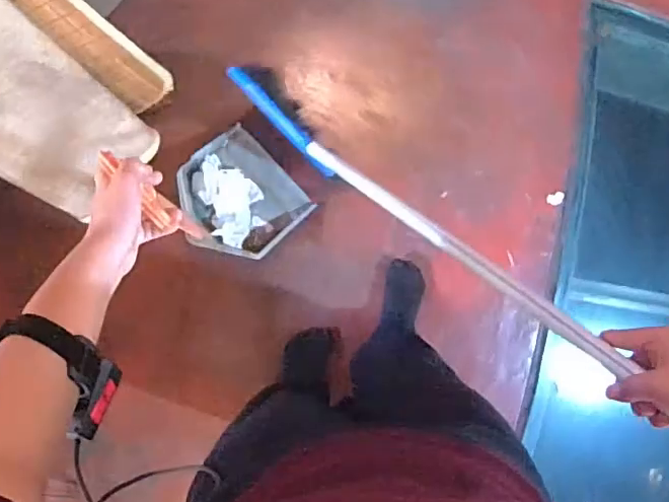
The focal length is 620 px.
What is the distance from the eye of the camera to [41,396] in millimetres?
366

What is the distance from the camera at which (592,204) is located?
1353 mm

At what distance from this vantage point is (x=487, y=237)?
1.334 meters

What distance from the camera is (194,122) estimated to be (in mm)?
1248

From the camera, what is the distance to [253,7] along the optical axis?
128.6 centimetres

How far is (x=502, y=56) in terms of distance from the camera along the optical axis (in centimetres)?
139.5

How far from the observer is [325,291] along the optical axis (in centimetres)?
127.9

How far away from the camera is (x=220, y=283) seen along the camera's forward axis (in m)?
1.283

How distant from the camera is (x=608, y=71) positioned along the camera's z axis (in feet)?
4.349

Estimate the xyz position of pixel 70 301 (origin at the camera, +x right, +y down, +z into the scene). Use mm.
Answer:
(-191, 39, 424)
